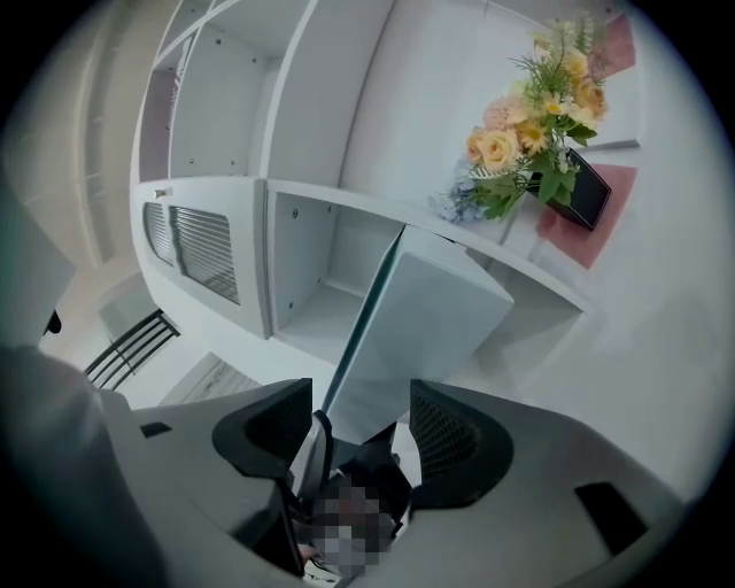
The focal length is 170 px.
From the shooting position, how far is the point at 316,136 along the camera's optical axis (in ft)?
0.783

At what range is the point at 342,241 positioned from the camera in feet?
1.546

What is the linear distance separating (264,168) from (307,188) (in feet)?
0.242

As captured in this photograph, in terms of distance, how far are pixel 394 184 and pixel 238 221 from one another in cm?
34.3

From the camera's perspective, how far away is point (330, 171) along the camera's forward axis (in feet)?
1.129

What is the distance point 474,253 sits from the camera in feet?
1.274

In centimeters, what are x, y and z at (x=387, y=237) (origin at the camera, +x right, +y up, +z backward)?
(5.6, 14.9, -43.5)

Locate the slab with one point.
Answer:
(432, 317)

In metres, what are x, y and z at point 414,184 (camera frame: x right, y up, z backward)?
(0.114, 0.262, -0.364)

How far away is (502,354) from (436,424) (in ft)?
1.285

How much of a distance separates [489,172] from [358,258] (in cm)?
37.7

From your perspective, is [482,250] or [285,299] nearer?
[482,250]

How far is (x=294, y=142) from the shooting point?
0.204 m

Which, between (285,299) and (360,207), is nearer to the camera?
(360,207)

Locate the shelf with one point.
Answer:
[309, 229]

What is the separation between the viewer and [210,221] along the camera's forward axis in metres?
0.234

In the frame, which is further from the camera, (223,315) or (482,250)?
(223,315)

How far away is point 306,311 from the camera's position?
1.330 feet

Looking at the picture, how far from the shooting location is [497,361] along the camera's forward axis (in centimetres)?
33.1
